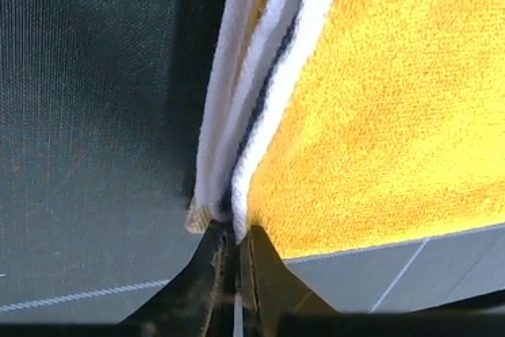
The TCP must translate sideways to align with the yellow towel at [489, 80], by 71 mm right.
The camera sees the yellow towel at [489, 80] at a depth of 149 mm.
